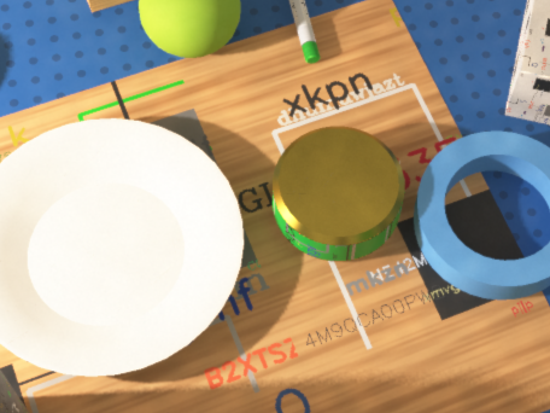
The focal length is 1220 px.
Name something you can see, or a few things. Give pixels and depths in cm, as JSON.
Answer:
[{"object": "can", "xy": [338, 193], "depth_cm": 77.3}, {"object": "plate", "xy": [101, 246], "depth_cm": 79.2}]

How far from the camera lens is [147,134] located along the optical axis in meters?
0.809

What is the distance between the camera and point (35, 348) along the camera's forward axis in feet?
2.454

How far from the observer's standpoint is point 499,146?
0.799 metres

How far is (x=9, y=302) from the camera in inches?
30.19

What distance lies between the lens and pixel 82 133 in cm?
80.9

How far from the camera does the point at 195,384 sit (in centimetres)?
75.7
